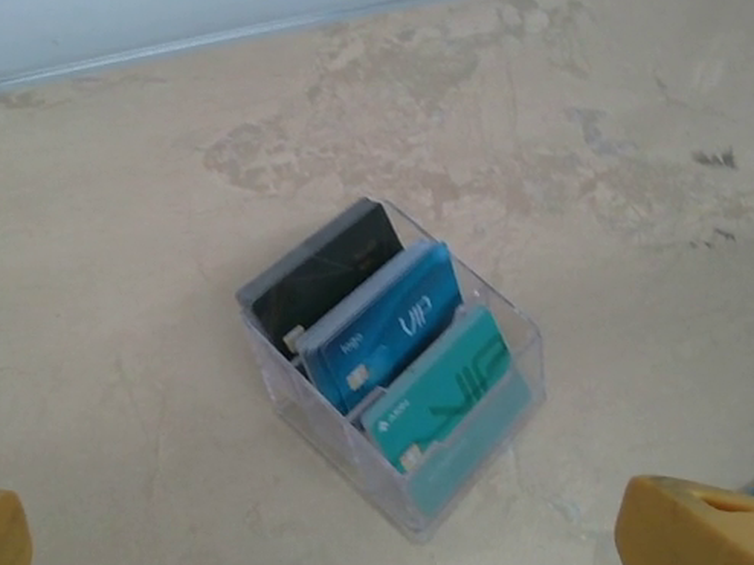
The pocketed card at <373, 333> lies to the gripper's right.
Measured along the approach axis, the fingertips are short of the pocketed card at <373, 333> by 17 centimeters.
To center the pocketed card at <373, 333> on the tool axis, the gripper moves 3 centimeters to the right and 6 centimeters down.
